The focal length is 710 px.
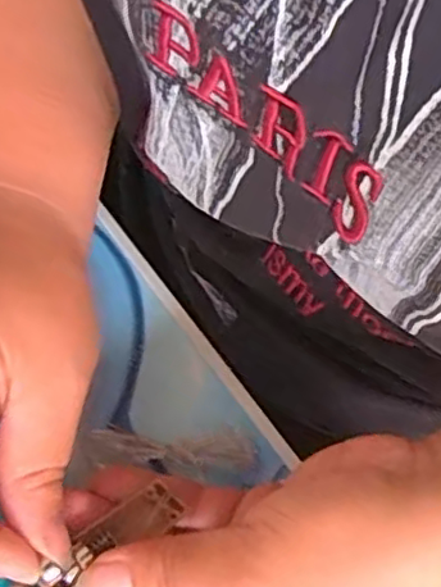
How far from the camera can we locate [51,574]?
205 millimetres

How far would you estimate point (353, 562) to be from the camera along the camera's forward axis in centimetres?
17.3

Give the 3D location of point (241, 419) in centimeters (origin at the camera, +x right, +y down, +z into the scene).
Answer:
(0.8, 5.0, 27.4)

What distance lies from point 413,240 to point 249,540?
9.0 centimetres

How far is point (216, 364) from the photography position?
0.948 ft

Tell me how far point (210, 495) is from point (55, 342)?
7.6cm

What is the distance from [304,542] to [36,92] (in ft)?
0.548

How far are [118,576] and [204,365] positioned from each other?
0.106 metres

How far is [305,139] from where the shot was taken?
0.658 ft

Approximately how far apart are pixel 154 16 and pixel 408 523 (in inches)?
6.11

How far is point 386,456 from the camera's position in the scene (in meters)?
0.204

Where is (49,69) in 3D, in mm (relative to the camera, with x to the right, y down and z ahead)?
(-54, -69, 256)

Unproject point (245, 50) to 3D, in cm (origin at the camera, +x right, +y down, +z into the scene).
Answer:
(0.7, -6.0, 20.0)

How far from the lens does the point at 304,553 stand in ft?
0.574

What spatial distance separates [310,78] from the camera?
192 mm

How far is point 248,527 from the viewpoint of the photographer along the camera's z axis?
0.627ft

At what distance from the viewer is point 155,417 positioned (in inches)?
11.32
